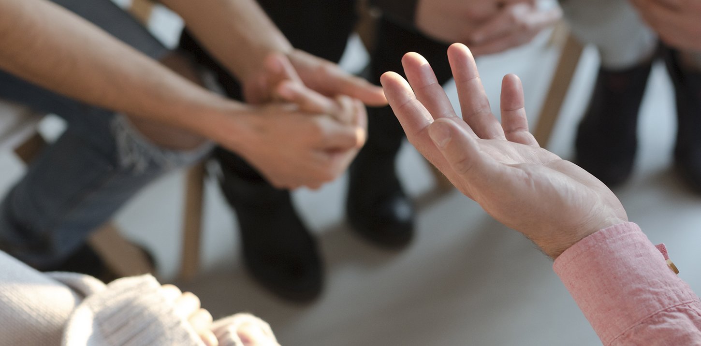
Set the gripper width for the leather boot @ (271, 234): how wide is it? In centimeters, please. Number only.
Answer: 11
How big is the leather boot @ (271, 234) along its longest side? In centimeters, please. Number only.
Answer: 30
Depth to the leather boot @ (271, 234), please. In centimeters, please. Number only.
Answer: 128
